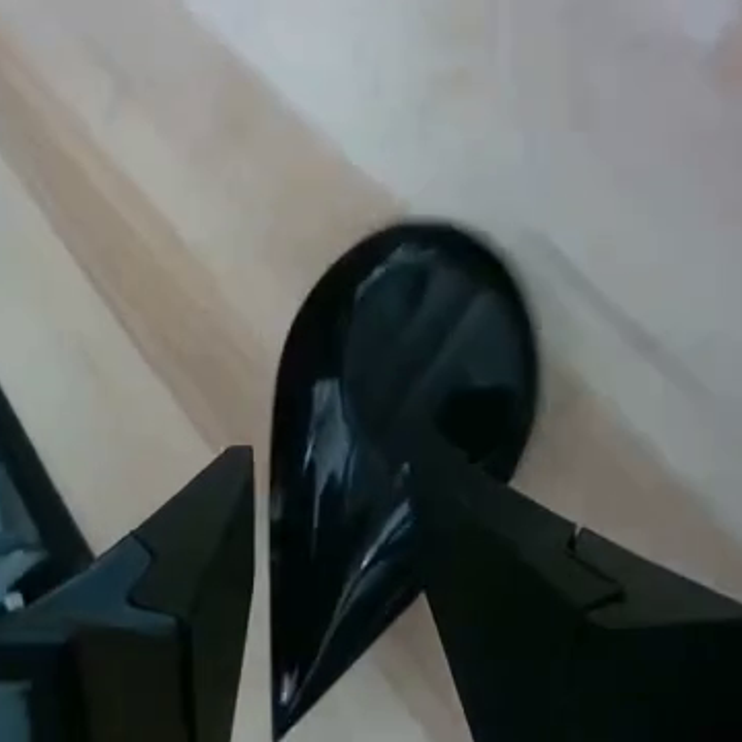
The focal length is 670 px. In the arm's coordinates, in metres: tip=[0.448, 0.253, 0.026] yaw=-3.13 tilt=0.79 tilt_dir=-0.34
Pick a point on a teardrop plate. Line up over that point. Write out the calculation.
Teardrop plate: at (398, 444)
Spot straight below the gripper: (399, 462)
Offset right in the image ≈ -0.001 m
Offset up in the image ≈ 0.002 m
Image right, in the arm's axes = (cos(yaw), sin(yaw)) = (cos(-3.13), sin(-3.13)) = (-1.000, -0.012)
Image up, in the arm's axes = (-sin(yaw), cos(yaw)) = (0.012, -1.000)
Move = offset right * image right + offset up * image up = -0.001 * (-1.000, -0.012) + 0.002 * (0.012, -1.000) = (0.001, -0.002) m
Goal = tip + move = (0.448, 0.253) + (0.001, -0.002) = (0.449, 0.251) m
Length of the move = sqrt(0.001^2 + (-0.002)^2) = 0.002 m
Lined up before moving (within 0.02 m)? 0.002 < 0.02, so yes
